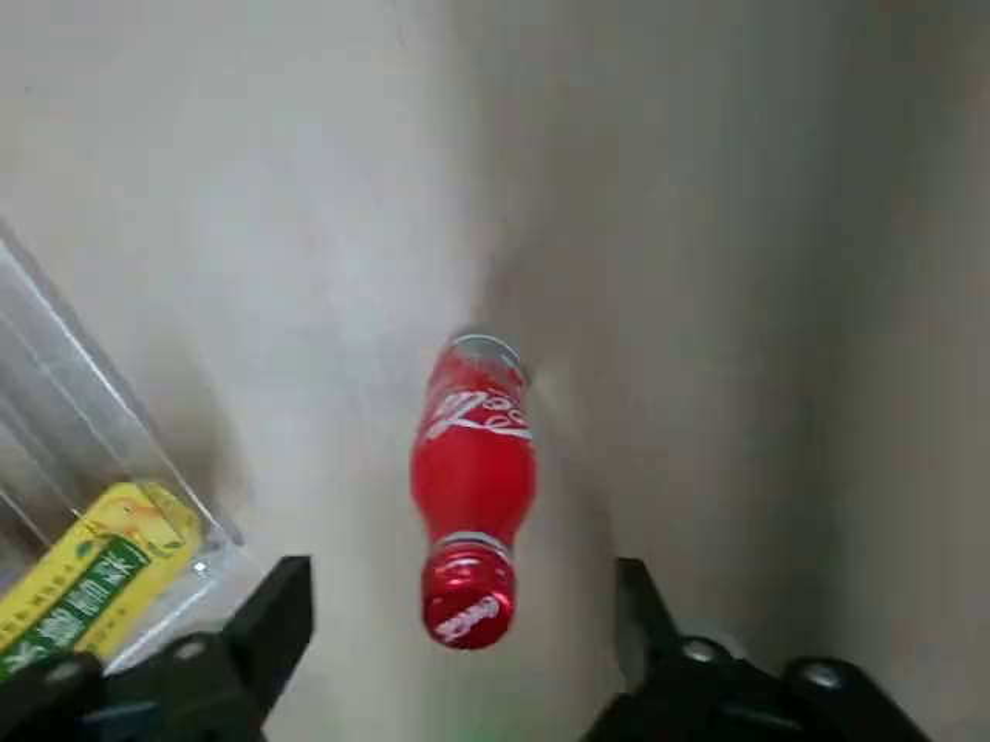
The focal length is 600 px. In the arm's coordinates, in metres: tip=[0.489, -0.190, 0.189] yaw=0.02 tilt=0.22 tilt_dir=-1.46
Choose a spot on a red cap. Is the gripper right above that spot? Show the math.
Red cap: pixel (469, 595)
Where the gripper would land: (474, 444)
Offset right in the picture: about 0.000 m
Offset up in the picture: about -0.018 m
Picture right, in the arm's axes = (cos(yaw), sin(yaw)) = (cos(0.02), sin(0.02)) = (1.000, 0.020)
Picture up, in the arm's axes = (-sin(yaw), cos(yaw)) = (-0.020, 1.000)
Move = offset right * picture right + offset up * picture up = 0.000 * (1.000, 0.020) + (-0.018) * (-0.020, 1.000) = (0.000, -0.018) m
New position = tip + move = (0.489, -0.190) + (0.000, -0.018) = (0.489, -0.208) m
Length of the move = sqrt(0.000^2 + (-0.018)^2) = 0.018 m
Lined up (within 0.02 m)? 0.018 < 0.02, so yes
